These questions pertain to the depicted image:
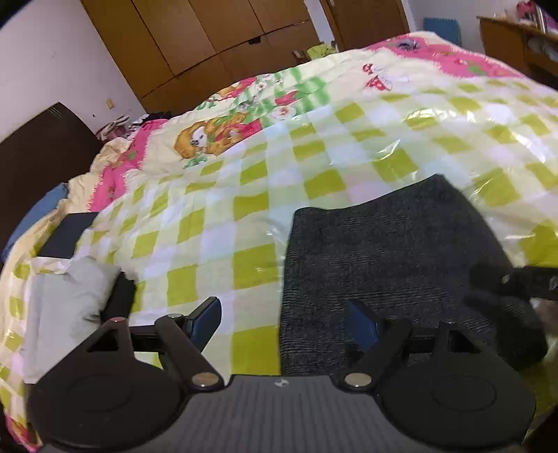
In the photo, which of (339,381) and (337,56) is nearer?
(339,381)

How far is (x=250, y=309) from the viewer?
263mm

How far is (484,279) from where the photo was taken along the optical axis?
0.168m

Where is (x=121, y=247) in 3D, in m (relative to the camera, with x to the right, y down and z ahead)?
(-0.315, 0.014, 0.448)

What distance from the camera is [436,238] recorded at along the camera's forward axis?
210mm

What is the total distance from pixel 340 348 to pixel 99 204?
87.5cm

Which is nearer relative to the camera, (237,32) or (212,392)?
(212,392)

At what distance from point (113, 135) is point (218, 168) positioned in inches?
47.89

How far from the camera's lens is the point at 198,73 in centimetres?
174.1

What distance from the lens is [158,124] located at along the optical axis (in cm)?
108.6

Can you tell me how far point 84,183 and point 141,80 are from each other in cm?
156.2

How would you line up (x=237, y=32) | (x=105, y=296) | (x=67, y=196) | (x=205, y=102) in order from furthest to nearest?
1. (x=237, y=32)
2. (x=205, y=102)
3. (x=67, y=196)
4. (x=105, y=296)

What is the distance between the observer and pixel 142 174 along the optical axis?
666 millimetres

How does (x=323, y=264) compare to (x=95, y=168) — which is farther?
(x=95, y=168)

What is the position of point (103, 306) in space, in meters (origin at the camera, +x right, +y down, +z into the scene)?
(-0.251, 0.094, 0.300)

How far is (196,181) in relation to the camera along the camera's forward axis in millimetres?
512

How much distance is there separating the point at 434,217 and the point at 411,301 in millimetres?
94

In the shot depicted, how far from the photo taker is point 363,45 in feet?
6.417

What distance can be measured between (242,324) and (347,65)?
831 millimetres

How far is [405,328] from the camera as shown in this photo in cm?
8.5

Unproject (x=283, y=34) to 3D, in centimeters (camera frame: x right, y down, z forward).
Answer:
(2.6, -160.1, 155.6)

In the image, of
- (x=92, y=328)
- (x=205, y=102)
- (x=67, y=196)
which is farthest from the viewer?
(x=205, y=102)

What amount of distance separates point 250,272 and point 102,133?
1.555m
